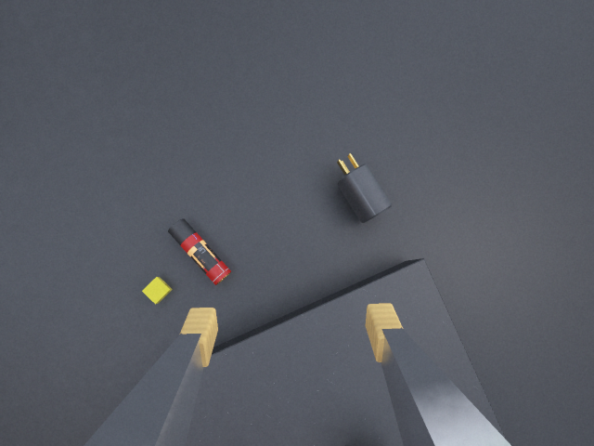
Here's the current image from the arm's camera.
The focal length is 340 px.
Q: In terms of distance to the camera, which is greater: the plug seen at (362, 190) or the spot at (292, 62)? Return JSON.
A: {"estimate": "spot at (292, 62)"}
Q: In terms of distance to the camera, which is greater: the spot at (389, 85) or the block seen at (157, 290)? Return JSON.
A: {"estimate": "spot at (389, 85)"}
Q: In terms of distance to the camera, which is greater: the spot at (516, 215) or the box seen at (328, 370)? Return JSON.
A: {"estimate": "spot at (516, 215)"}
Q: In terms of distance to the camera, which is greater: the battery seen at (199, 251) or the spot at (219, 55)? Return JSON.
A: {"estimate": "spot at (219, 55)"}
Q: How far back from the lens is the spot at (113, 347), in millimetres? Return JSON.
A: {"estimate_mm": 292}
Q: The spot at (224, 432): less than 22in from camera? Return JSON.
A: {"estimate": true}
